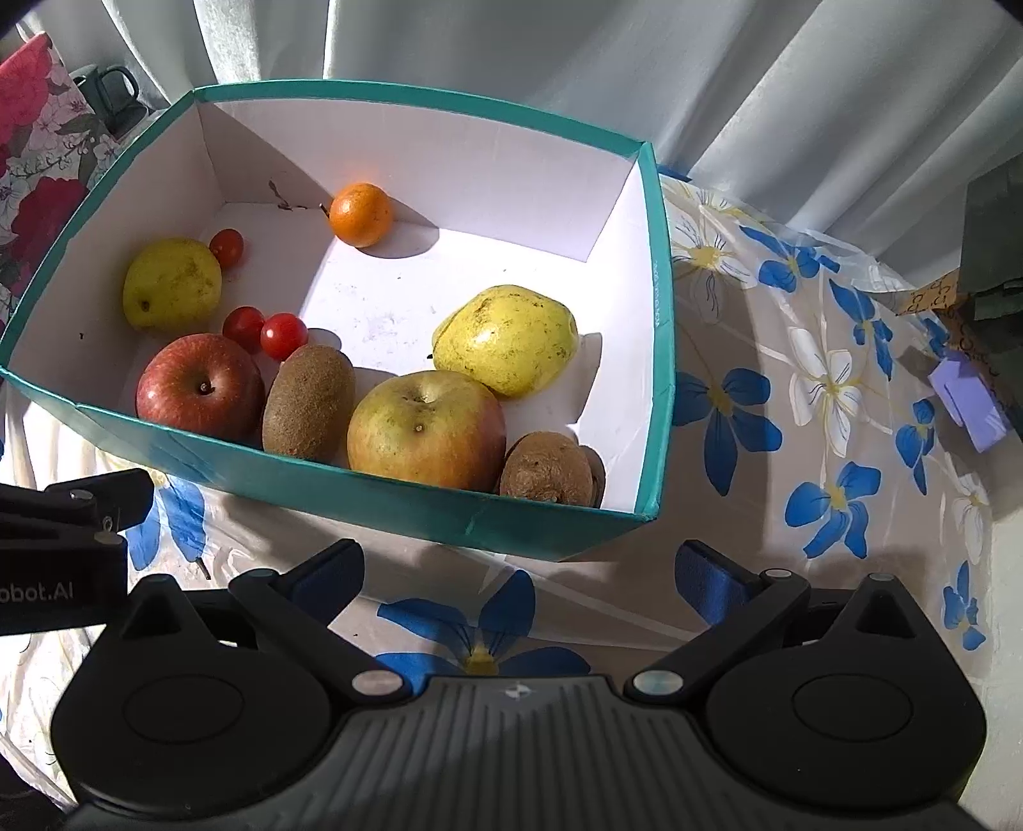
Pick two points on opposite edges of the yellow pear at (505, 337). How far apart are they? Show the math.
Actual size ≈ 6.3 cm
Edges: (449, 314), (566, 364)
Size in the image = √((566 − 449)² + (364 − 314)²) = 127 px
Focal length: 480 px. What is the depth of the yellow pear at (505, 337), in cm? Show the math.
Distance from the camera = focal length × actual size ÷ size in the image = 480 × 6.3 ÷ 127 = 23.8 cm
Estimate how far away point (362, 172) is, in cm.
26.0
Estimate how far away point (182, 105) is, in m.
0.18
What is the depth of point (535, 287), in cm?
29.9
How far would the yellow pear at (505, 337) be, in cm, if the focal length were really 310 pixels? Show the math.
Distance from the camera = focal length × actual size ÷ size in the image = 310 × 6.3 ÷ 127 = 15.4 cm
